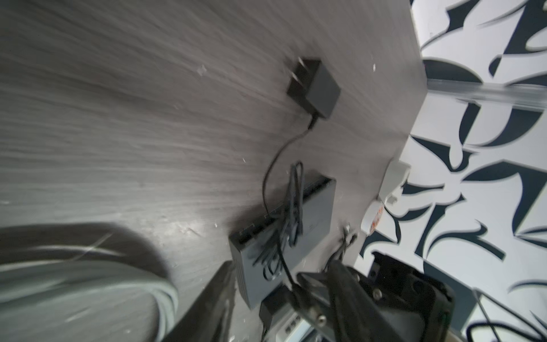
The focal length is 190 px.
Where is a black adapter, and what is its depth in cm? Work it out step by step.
Position in the image: (314, 89)
Edge pixels: (297, 64), (329, 117)
Span in the image = sqrt((329 - 297)**2 + (117 - 64)**2) = 62 px
True span ~ 5.8 cm
Distance = focal length * true span / span in the image = 190 * 5.8 / 62 = 17.8 cm
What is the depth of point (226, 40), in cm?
13.0
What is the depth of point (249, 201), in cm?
19.9
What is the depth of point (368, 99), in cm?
31.3
